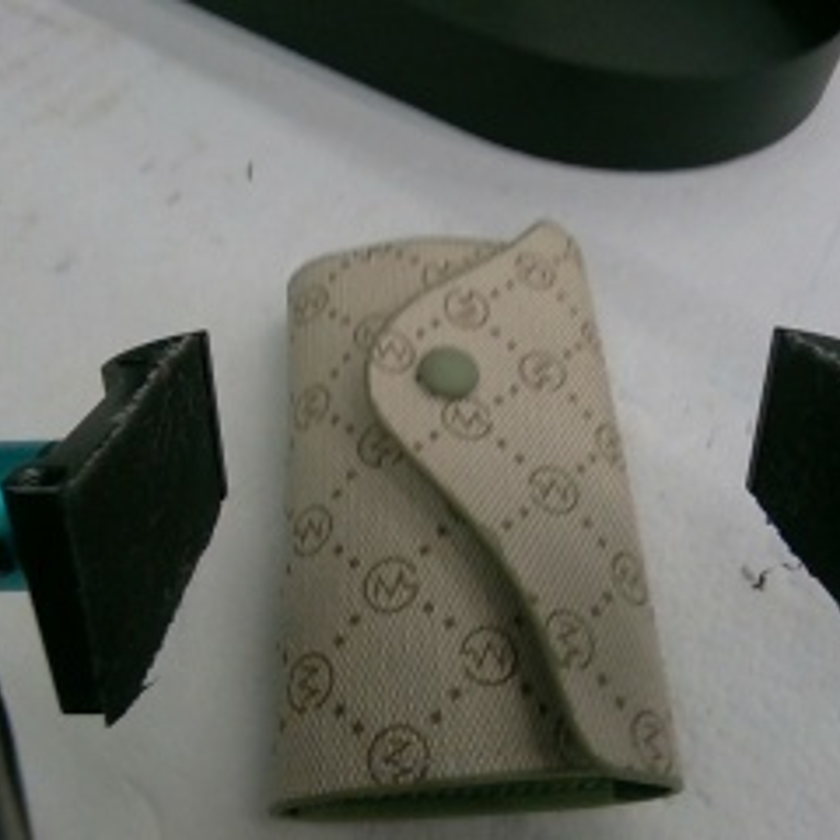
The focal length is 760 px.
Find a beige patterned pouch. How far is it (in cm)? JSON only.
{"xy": [474, 701], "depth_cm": 10.5}
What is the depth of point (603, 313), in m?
0.180
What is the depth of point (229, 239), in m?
0.187
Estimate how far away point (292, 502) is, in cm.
13.1
